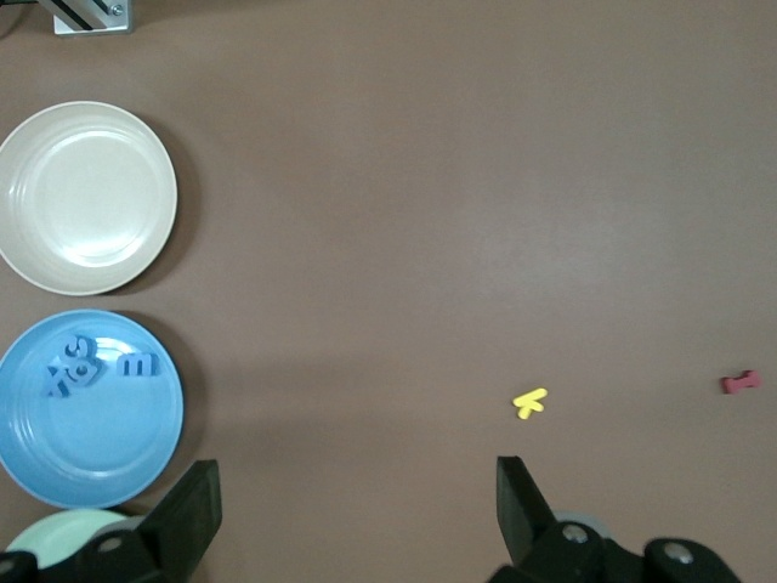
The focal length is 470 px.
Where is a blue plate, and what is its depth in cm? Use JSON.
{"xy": [90, 385], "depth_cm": 48.8}
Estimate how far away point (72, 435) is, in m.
0.49
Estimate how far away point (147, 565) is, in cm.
9.4
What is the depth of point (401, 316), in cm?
48.2
